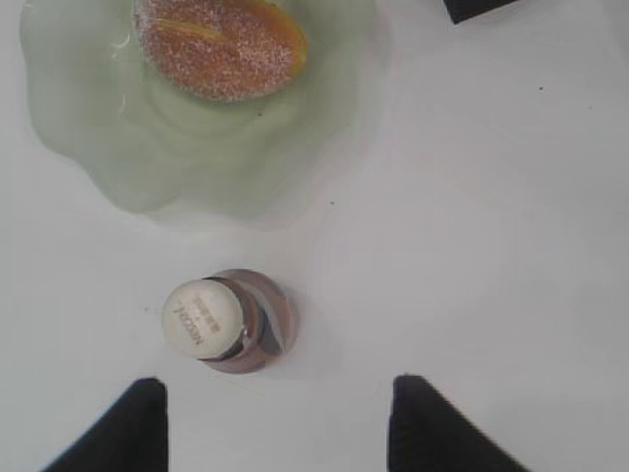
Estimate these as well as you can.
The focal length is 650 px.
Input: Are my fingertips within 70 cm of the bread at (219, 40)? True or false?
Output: true
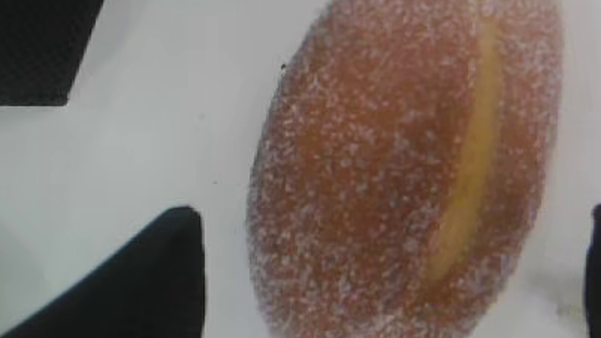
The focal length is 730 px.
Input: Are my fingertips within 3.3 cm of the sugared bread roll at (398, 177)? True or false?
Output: true
